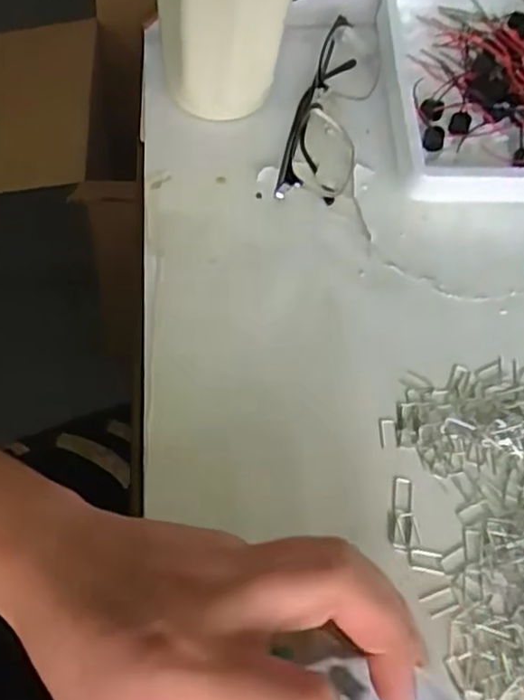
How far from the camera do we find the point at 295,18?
1.475ft

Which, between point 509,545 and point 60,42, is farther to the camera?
point 60,42

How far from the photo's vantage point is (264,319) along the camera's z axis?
1.237ft

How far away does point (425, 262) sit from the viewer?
1.289ft

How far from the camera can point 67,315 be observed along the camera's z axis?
5.129 feet

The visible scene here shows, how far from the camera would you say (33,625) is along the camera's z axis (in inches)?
9.79

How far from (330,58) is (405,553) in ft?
1.037

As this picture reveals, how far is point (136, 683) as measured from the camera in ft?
0.717

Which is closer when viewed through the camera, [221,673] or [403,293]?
[221,673]

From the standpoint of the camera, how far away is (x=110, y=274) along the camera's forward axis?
4.918 ft

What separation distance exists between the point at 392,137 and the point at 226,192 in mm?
105

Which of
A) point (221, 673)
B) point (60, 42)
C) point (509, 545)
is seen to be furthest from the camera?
point (60, 42)

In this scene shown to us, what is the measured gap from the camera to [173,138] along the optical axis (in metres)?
0.418

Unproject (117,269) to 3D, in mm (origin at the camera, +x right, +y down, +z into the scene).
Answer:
(-326, -183, 1489)

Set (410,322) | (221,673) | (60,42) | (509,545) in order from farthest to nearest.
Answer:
(60,42)
(410,322)
(509,545)
(221,673)

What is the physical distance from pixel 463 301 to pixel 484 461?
9.0 cm

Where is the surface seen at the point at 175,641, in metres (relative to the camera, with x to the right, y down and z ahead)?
(-0.029, 0.094, 0.219)

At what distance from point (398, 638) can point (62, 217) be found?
4.232 feet

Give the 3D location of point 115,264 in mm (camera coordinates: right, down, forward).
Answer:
(-329, -191, 1476)

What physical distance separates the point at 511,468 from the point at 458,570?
0.189 ft

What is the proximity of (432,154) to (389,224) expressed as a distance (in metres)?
0.050

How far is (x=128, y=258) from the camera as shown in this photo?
1466 mm
